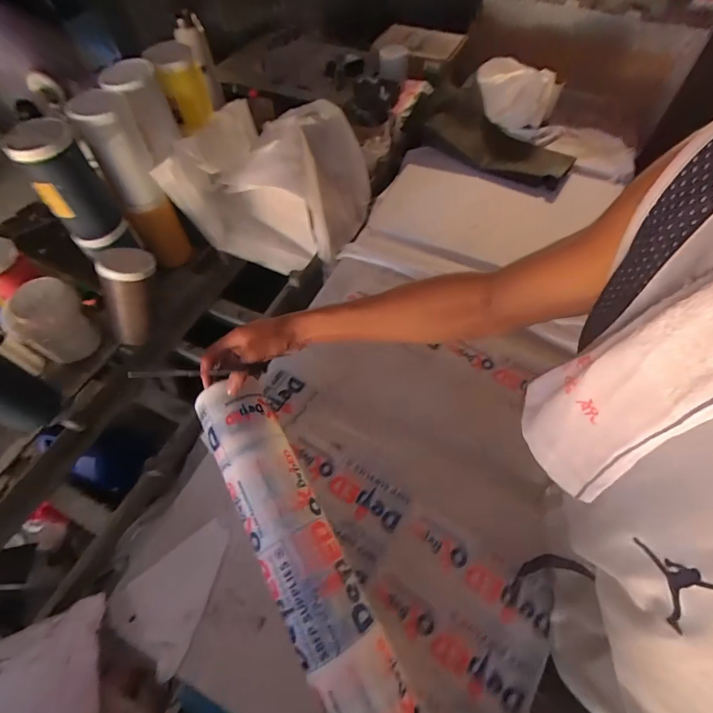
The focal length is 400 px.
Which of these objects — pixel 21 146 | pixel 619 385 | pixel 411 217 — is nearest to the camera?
pixel 619 385

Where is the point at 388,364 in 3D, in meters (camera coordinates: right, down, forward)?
(0.066, 0.016, 0.814)

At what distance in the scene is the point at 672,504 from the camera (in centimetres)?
24.7

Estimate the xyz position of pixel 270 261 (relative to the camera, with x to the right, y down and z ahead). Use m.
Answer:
(-0.201, -0.221, 0.928)

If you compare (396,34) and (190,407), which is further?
(396,34)

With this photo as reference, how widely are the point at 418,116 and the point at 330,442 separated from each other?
3.226 feet

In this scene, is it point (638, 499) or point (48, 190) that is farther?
point (48, 190)

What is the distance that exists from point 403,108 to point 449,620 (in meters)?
1.25

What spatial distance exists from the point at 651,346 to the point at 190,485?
657mm

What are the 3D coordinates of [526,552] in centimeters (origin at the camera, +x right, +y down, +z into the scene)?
(24.4, 28.2, 57.4)

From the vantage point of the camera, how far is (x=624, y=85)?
136.5cm

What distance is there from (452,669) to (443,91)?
1402 mm

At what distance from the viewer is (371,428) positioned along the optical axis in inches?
28.57

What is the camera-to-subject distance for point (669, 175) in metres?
0.23

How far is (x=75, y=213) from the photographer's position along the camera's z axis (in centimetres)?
68.1

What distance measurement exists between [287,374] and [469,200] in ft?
2.18

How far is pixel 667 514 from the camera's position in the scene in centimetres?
24.9

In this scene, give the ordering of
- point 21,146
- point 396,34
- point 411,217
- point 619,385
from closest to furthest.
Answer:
point 619,385 < point 21,146 < point 411,217 < point 396,34

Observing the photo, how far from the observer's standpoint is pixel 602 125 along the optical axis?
1.37m

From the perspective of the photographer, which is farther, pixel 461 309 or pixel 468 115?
pixel 468 115

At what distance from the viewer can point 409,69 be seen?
1.25 meters

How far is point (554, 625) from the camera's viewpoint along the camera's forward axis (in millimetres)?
543

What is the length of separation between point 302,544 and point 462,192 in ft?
3.05
